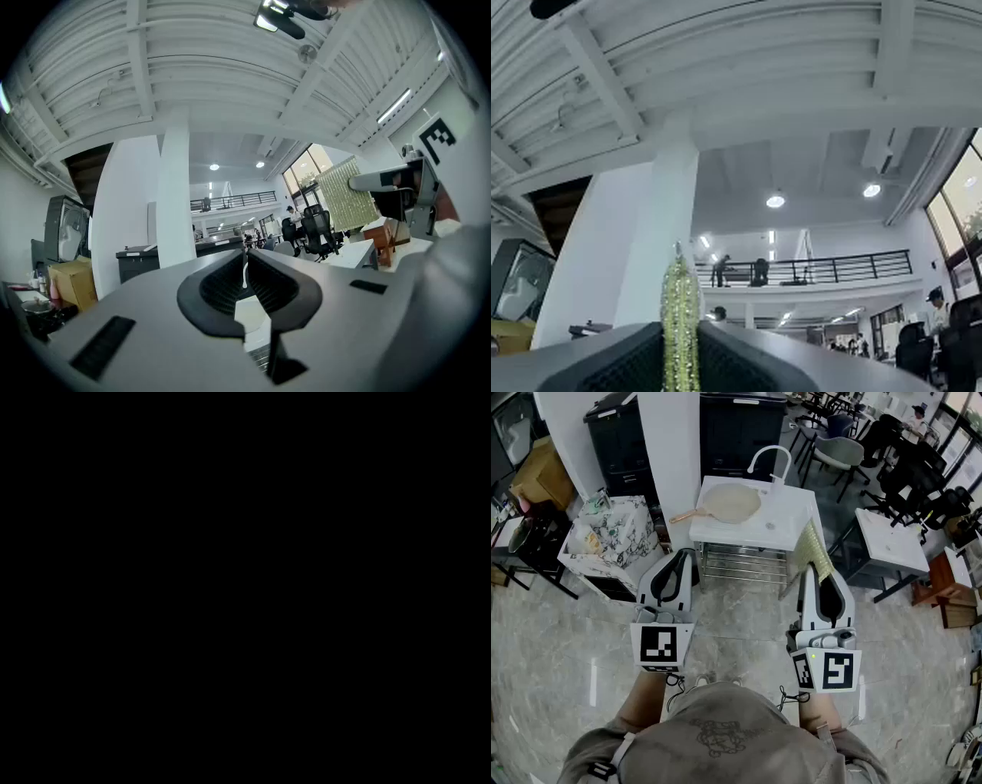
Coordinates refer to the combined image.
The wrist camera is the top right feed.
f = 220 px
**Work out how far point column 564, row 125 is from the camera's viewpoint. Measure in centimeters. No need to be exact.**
154 cm.

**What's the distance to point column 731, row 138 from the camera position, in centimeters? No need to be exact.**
157 cm.

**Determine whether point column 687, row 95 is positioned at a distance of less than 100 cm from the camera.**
No.

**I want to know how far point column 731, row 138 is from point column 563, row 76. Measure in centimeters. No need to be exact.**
138 cm.

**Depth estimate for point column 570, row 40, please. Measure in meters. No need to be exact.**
0.93 m.

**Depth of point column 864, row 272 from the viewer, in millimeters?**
5612 mm.

